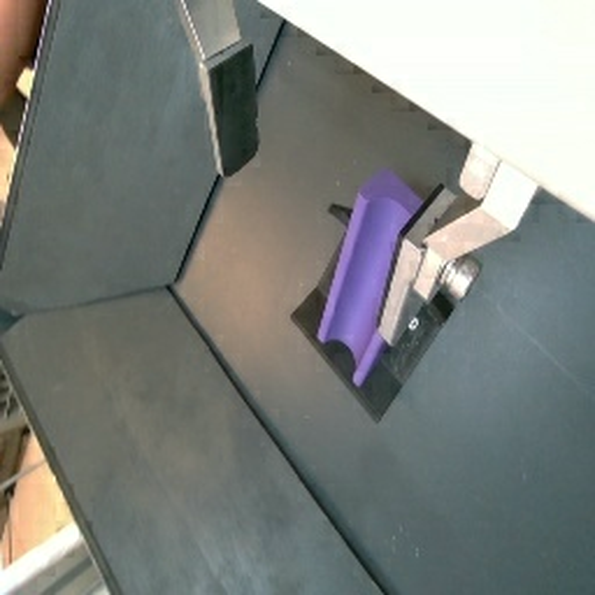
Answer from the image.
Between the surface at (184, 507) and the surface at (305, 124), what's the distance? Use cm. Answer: 35 cm
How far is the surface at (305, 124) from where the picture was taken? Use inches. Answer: 16 in
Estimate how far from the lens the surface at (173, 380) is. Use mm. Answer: 466 mm
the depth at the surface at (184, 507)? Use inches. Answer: 16 in
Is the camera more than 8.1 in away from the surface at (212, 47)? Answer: no
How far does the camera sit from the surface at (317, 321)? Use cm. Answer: 38 cm
